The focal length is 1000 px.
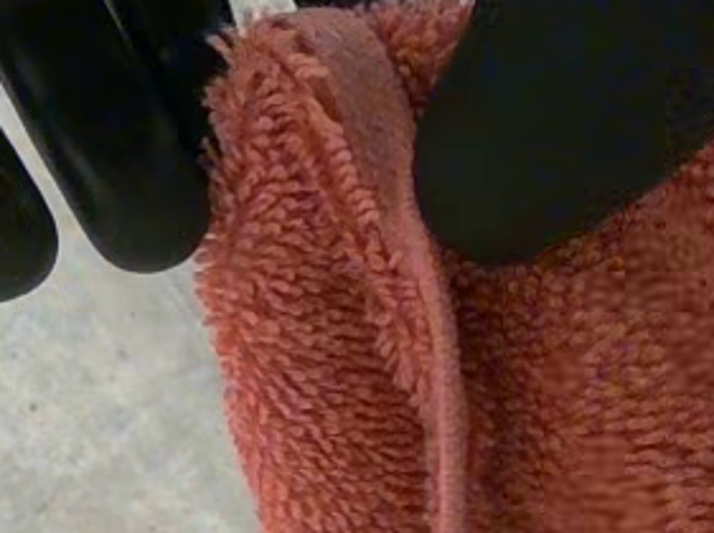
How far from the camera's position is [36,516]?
64.0 centimetres

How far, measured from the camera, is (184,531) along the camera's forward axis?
66.8 centimetres

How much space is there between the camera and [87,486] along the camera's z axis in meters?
0.652

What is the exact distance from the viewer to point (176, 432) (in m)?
0.675

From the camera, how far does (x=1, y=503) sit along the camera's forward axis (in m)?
0.633

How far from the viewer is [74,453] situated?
65.2cm
